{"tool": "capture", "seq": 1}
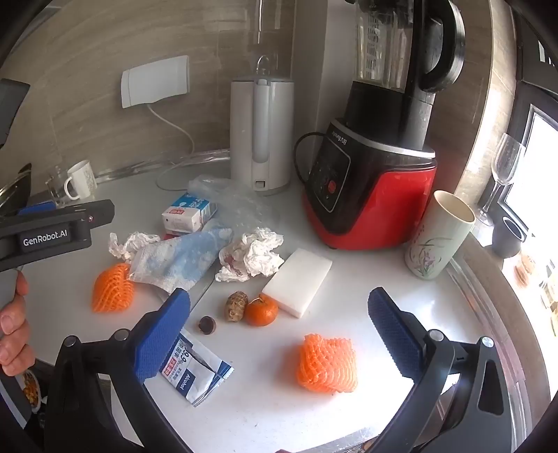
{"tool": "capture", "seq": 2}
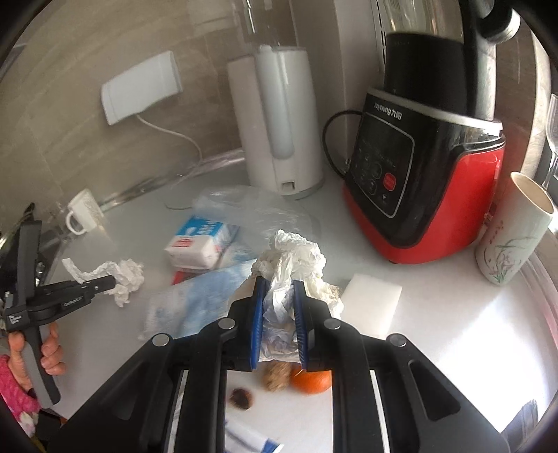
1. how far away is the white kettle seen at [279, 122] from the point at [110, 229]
It's about 0.483m.
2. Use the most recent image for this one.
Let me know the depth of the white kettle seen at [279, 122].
0.230m, roughly.
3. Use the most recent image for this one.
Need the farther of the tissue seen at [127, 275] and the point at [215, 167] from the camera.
The point at [215, 167], it's more distant.
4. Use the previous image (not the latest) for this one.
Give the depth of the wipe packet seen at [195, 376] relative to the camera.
0.191m.
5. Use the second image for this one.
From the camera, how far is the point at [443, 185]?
I'd estimate 0.157m.
